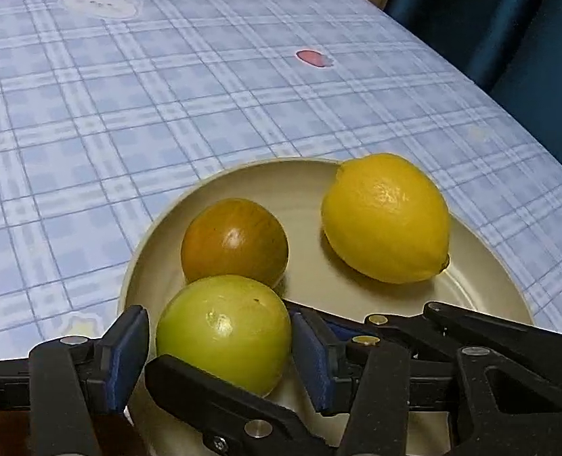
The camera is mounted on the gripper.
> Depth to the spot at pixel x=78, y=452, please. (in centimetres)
6.4 cm.
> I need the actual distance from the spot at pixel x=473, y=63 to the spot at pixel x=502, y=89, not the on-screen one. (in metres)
0.062 m.
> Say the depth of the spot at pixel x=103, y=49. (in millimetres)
316 mm.
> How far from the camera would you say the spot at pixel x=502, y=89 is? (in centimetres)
52.7 cm.
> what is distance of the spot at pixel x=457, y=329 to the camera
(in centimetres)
17.6 cm.
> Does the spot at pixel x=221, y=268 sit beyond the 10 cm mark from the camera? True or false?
True.
